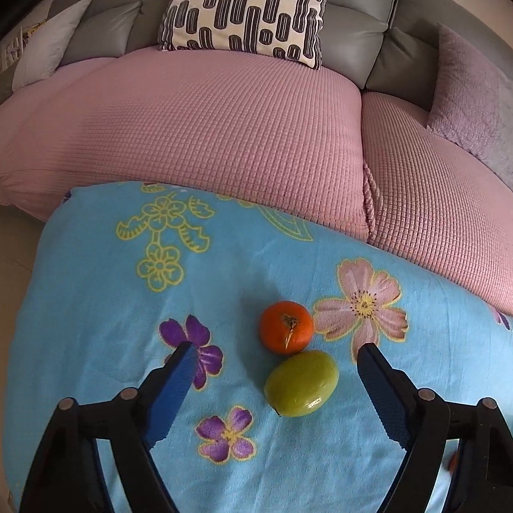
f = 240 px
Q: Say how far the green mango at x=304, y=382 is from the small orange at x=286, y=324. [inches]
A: Roughly 1.4 inches in a straight line.
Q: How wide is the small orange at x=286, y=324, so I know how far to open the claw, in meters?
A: About 0.035 meters.
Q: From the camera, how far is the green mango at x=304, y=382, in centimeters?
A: Roughly 13.3 centimeters.
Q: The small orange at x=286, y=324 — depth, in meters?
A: Roughly 0.146 meters from the viewpoint.
